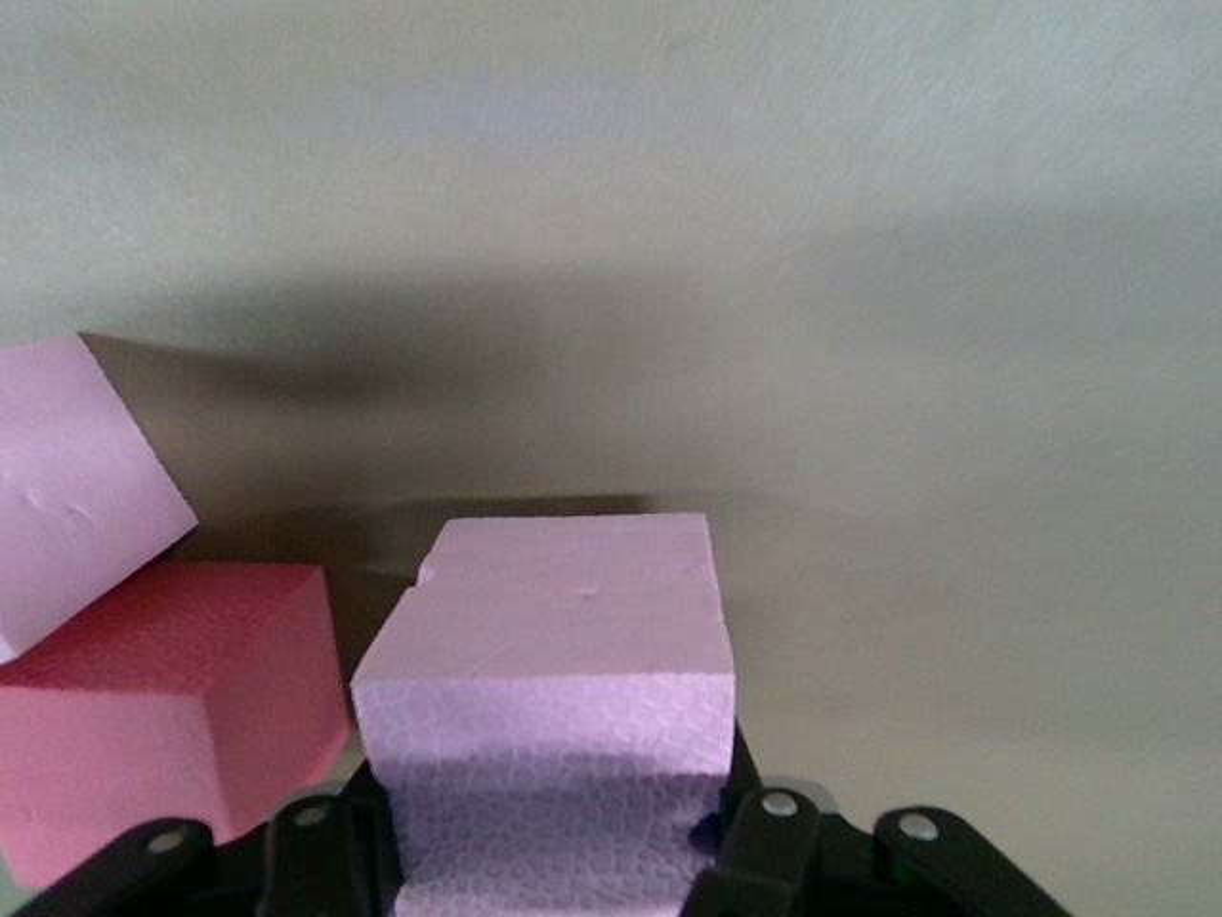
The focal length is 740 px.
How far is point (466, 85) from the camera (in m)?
0.165
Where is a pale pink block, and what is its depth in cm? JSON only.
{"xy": [545, 688], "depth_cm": 11.2}
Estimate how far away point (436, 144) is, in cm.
17.0
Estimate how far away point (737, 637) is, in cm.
20.8
